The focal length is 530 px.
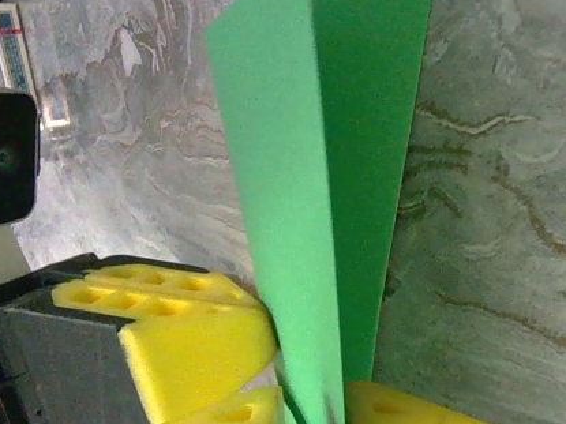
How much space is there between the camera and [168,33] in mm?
181

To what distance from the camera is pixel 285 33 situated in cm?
7.4

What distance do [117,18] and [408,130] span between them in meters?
0.16

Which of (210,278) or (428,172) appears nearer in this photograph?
(428,172)

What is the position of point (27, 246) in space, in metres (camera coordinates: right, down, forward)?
(-0.330, 0.044, 0.703)

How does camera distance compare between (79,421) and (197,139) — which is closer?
(79,421)

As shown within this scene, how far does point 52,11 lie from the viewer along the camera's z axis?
0.989 ft

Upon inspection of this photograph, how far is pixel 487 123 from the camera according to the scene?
86 millimetres

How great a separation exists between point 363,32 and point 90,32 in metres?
0.20

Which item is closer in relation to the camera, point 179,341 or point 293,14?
point 293,14

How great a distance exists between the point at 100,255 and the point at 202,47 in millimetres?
233

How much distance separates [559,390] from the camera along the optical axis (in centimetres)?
8.8

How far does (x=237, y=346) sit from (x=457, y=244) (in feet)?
0.23

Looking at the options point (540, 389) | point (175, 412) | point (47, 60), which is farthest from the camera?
point (47, 60)

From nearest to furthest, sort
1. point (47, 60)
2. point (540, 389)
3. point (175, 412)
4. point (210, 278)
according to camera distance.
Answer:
point (540, 389) < point (175, 412) < point (210, 278) < point (47, 60)

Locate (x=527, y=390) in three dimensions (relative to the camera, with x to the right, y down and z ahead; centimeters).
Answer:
(4.4, 3.2, 9.3)

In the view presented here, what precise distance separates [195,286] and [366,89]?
0.10 m

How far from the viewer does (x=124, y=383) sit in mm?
134

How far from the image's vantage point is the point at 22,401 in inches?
6.07

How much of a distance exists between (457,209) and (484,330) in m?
0.02

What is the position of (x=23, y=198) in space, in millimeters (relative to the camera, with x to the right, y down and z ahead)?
(-85, -5, 178)

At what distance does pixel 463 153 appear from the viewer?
0.09m

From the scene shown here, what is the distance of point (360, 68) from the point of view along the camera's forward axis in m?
0.09
